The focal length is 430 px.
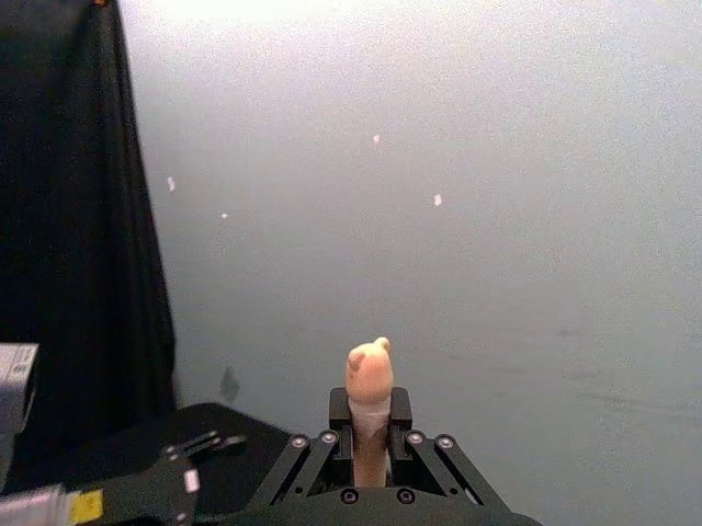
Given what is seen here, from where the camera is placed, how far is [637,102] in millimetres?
355

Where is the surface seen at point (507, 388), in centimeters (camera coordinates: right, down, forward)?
(17.1, 13.5, 46.3)

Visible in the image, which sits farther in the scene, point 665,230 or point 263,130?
point 263,130

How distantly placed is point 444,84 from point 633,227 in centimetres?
23.6

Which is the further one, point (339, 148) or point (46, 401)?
point (46, 401)

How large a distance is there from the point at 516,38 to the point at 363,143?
0.679 ft

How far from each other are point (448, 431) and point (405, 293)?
17.4cm

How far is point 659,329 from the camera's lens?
36.5cm

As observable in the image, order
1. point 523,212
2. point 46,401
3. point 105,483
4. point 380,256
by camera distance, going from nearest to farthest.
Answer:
point 105,483
point 523,212
point 380,256
point 46,401

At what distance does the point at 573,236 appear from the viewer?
401 mm

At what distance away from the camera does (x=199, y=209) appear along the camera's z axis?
32.45 inches

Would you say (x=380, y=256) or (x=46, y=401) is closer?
(x=380, y=256)

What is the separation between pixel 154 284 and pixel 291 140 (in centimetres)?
50.1

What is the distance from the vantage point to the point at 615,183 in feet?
1.22

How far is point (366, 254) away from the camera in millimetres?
568

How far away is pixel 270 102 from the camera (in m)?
0.66

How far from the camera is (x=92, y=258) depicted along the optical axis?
0.89 m

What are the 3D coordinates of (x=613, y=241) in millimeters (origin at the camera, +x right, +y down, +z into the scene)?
(235, -19, 380)

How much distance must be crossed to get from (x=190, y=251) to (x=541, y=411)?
691 millimetres

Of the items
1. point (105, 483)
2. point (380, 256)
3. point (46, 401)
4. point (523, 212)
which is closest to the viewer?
point (105, 483)

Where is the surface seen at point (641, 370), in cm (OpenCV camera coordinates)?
(25.9, 9.5, 37.8)

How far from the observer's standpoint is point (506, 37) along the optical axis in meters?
0.42

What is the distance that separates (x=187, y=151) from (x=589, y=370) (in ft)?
2.48
